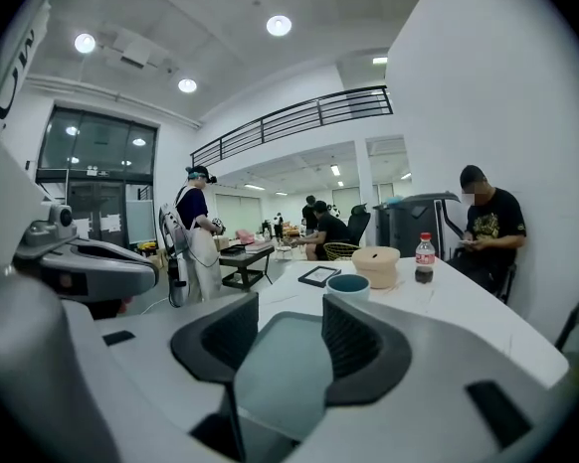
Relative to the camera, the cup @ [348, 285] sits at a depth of 28 centimeters.
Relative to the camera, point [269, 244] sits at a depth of 173 centimeters.
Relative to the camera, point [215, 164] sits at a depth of 427 centimeters.
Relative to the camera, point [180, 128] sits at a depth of 418 centimeters.
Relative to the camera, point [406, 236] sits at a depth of 114 centimeters.
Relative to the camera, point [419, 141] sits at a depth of 158 centimeters.
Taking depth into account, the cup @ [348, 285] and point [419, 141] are 264 centimeters apart.
